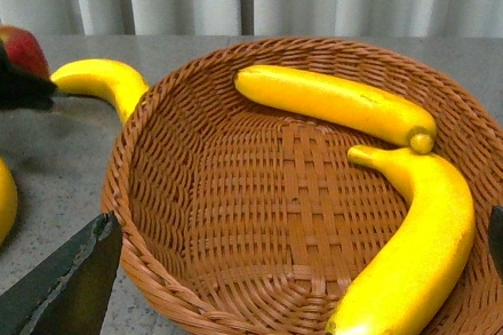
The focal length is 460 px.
1. Tell me how to nudge the arm so it's aiming right at the apple basket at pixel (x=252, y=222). Use m.
0.010 m to the left and 0.144 m down to line up with the apple basket.
2. Straight-line distance, gripper fingertips to the curved banana at pixel (x=359, y=106), in m?
About 0.286 m.
3. Along the approach vector, what's the offset from the TCP to the apple basket, in m?
0.155 m in the pointing direction.
